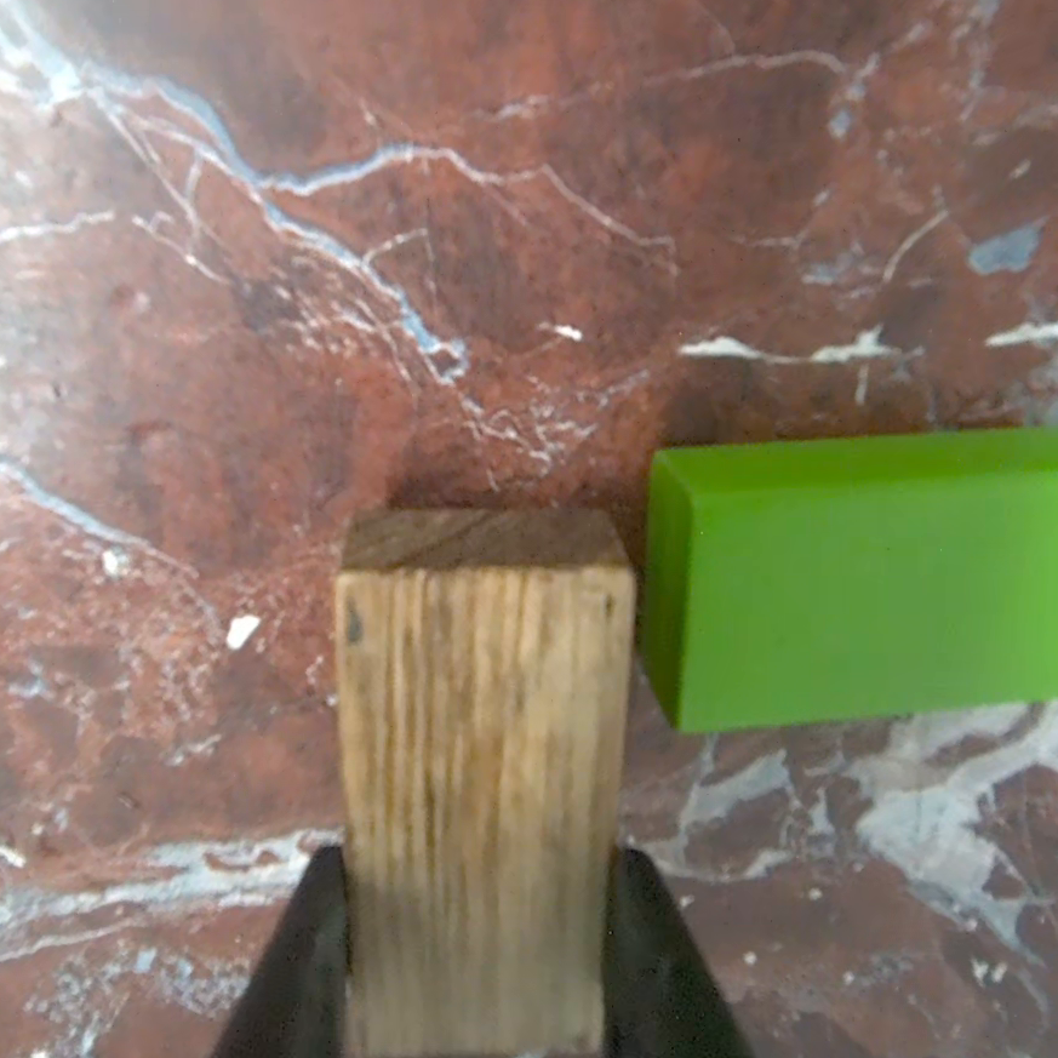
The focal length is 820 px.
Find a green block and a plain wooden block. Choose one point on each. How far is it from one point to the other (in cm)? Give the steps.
Green block: at (876, 575), depth ~ 9.3 cm
Plain wooden block: at (489, 605), depth ~ 7.8 cm
Gap across the image ~ 4.4 cm
Depth gap = 9.3 - 7.8 = 1.5 cm
Distance = sqrt(gap across the image**2 + depth gap**2) = sqrt(4.4**2 + 1.5**2) = 4.6 cm
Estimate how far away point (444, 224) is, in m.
0.091
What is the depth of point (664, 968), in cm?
7.4
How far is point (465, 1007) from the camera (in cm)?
9.1
